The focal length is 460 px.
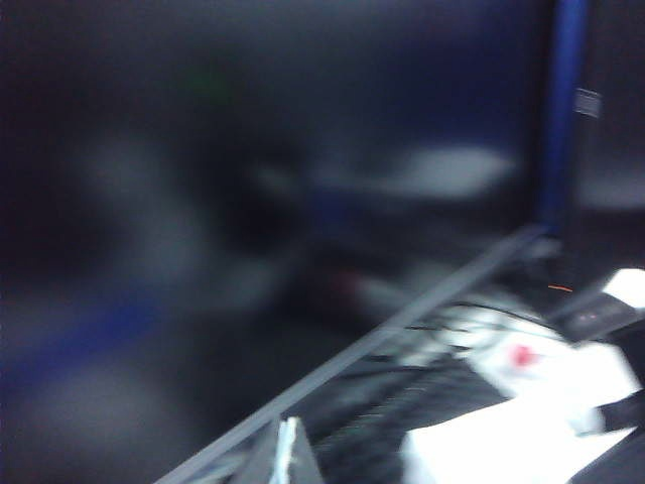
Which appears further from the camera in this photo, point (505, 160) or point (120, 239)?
point (505, 160)

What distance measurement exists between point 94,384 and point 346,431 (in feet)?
0.88

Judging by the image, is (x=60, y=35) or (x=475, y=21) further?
(x=475, y=21)

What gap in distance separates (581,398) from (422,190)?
12.86 inches

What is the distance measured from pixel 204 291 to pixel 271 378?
10.1 centimetres

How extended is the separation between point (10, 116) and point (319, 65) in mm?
179

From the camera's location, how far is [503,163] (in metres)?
0.50

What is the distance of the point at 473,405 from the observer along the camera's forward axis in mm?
472

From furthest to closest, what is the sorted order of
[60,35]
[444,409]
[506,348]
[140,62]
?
[506,348], [444,409], [140,62], [60,35]

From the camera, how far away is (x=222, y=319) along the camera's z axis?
30.7 centimetres

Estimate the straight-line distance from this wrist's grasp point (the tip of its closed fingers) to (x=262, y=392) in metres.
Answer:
0.27

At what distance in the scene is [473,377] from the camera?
0.50 meters

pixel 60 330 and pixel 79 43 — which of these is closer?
pixel 79 43

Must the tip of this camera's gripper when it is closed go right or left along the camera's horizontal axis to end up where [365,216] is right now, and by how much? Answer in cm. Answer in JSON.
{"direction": "right", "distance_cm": 3.7}

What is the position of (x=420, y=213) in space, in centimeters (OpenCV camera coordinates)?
(8.3, -2.8, 42.5)

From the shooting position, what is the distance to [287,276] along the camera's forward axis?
336 millimetres

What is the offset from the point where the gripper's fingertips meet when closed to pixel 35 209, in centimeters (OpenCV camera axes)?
(-12.9, -5.4, 12.1)

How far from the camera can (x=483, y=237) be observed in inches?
20.33

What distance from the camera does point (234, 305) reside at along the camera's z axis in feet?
1.02

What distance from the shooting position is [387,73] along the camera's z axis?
1.134ft

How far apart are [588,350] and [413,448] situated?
30.9 cm

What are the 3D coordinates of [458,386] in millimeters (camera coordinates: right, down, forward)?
(136, 154, 493)

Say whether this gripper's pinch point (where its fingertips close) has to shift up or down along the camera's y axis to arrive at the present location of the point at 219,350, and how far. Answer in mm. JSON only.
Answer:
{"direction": "down", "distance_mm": 35}

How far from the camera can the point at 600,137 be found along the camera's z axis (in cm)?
52.9

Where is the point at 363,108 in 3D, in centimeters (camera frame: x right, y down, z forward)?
(2.4, -10.0, 33.9)

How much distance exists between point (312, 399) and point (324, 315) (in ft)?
0.66

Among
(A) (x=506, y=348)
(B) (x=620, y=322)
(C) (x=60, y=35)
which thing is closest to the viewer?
(C) (x=60, y=35)
